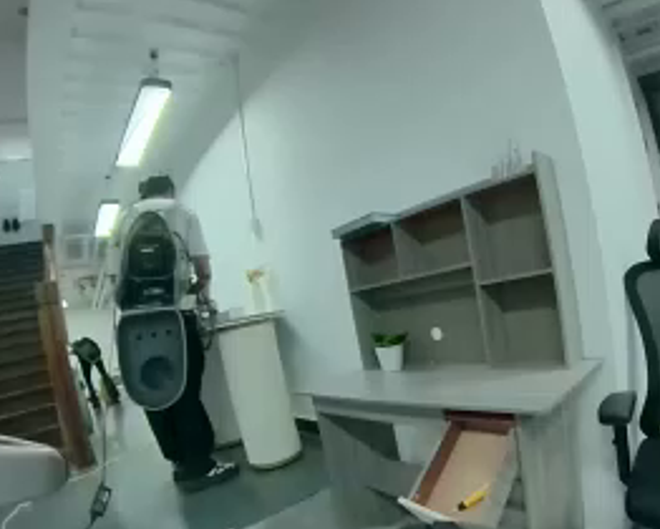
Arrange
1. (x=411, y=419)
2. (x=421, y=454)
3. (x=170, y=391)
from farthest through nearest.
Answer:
(x=170, y=391) → (x=421, y=454) → (x=411, y=419)

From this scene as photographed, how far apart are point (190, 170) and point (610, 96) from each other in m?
3.088

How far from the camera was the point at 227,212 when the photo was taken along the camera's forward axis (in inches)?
107.69

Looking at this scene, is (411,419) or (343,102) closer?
(411,419)

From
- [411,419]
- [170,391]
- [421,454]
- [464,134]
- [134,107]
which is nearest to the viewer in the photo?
[411,419]

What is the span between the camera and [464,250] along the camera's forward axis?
1.226 metres

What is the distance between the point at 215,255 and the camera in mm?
3013

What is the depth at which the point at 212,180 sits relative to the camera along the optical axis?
293.3 centimetres

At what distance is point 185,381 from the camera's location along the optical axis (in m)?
1.695

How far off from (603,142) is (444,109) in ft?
1.813

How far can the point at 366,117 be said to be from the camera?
1.565 metres

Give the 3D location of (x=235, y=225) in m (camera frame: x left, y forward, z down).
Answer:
(0.634, 2.661, -0.265)

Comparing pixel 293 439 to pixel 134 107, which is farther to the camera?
pixel 134 107

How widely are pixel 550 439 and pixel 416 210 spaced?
32.16 inches

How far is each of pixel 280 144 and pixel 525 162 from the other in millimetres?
1441

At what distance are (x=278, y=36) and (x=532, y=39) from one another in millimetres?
1565

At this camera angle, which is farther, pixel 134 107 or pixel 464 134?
pixel 134 107

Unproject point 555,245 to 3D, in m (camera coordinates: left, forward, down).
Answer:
(-0.574, 0.878, -0.067)

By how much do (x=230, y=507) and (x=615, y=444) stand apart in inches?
55.91

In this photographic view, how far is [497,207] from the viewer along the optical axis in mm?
1112

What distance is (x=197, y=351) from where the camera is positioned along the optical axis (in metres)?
1.840

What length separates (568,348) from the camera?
2.737 ft

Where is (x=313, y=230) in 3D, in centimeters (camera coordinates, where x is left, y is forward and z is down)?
(8.1, 191.5, -16.6)
